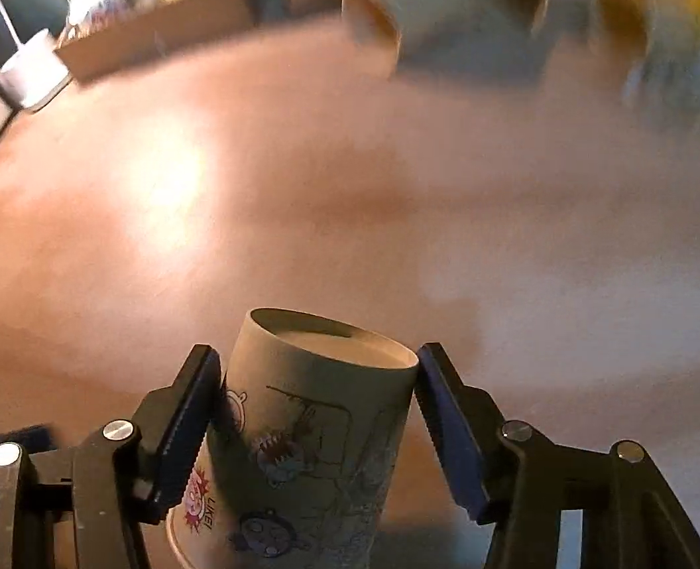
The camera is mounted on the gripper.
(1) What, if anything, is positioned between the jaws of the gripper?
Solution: An upside-down cup decorated with cartoon drawings is between the jaws of the gripper.
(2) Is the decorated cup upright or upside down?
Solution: Upside down.
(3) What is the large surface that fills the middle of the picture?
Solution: A brown tabletop.
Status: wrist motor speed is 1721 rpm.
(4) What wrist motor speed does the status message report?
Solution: The reported wrist motor speed is 1721 rpm.
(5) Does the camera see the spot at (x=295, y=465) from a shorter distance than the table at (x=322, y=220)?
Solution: yes
